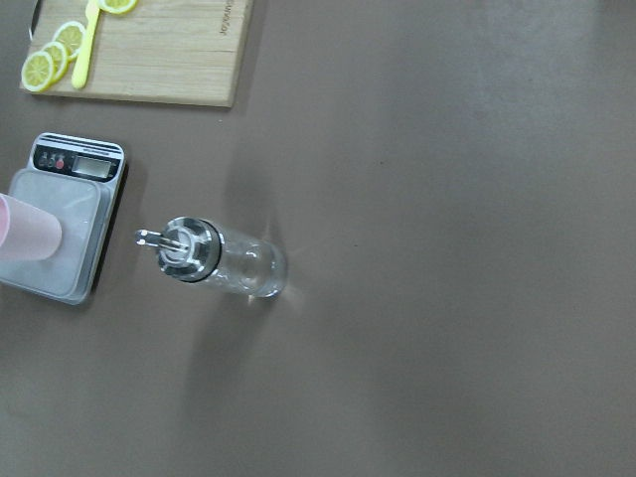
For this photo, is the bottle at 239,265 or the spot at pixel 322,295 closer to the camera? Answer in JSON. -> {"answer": "bottle at 239,265"}
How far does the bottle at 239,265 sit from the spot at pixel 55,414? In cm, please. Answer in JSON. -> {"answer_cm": 35.0}
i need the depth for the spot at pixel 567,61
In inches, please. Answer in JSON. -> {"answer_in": 18.5}
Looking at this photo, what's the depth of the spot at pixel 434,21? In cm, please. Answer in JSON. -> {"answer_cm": 51.8}
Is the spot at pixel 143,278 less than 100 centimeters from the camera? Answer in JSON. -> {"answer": true}
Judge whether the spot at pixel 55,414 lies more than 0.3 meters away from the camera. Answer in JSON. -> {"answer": true}
